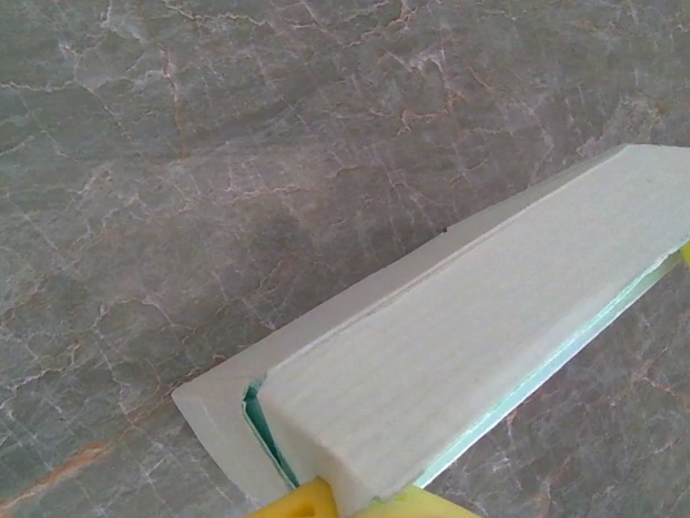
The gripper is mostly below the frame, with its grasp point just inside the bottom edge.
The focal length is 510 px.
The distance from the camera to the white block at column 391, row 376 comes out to 4 in.
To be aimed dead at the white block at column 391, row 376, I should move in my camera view up.
